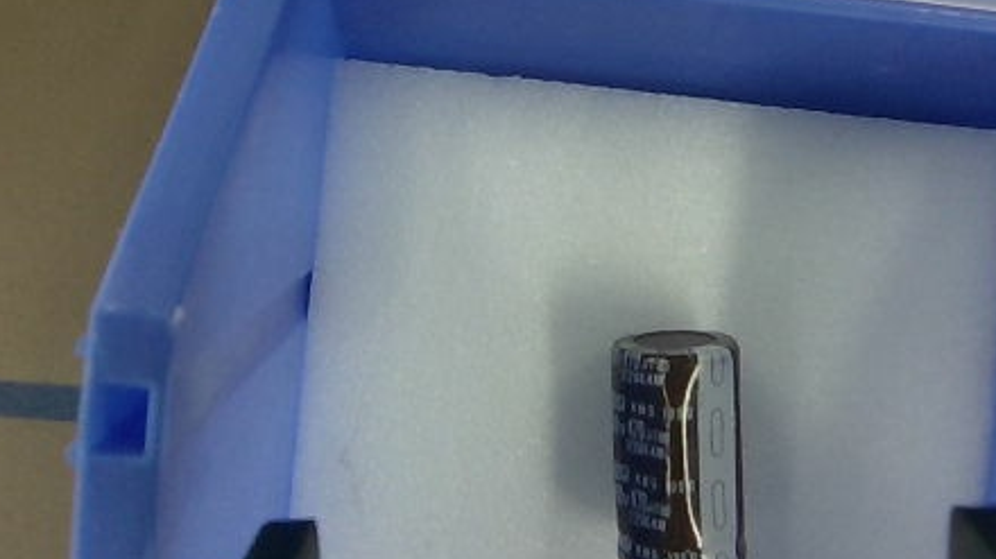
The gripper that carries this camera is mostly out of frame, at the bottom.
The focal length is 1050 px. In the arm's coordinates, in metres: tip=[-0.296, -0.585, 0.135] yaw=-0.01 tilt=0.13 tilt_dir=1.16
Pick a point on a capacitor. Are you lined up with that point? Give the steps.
Capacitor: pixel (675, 376)
Going straight down, the gripper lands at: (576, 393)
Error right in the picture ~ 0.021 m
Error up in the picture ~ 0.009 m
Picture right, in the arm's axes = (cos(yaw), sin(yaw)) = (cos(-0.01), sin(-0.01)) = (1.000, -0.010)
Picture up, in the arm's axes = (-sin(yaw), cos(yaw)) = (0.010, 1.000)
Move = error right * picture right + error up * picture up = 0.021 * (1.000, -0.010) + 0.009 * (0.010, 1.000) = (0.021, 0.009) m
Target = tip + move = (-0.296, -0.585) + (0.021, 0.009) = (-0.275, -0.576) m
Distance to move = sqrt(0.021**2 + 0.009**2) = 0.023 m
Lined up (within 0.02 m)? 0.023 >= 0.02, so no
